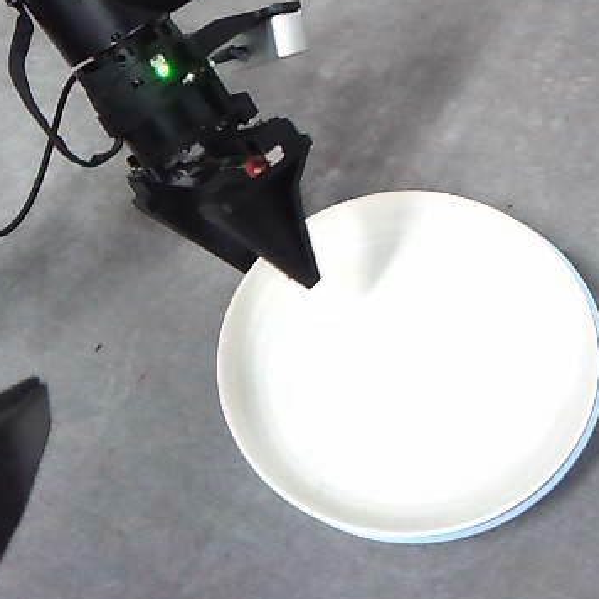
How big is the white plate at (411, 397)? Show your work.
Actual span ≈ 20.9 cm
Edges: (242, 282), (580, 451)
Apparent span = √((580 − 242)² + (451 − 282)²) = 378 px
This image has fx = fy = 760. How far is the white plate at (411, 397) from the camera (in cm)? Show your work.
Depth = focal length × actual span / apparent span = 760 × 20.9 / 378 = 42.0 cm
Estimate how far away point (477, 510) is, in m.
0.363
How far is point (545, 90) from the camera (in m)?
0.528
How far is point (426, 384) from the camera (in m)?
0.419
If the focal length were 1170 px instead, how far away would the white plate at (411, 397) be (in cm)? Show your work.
Depth = focal length × actual span / apparent span = 1170 × 20.9 / 378 = 64.7 cm
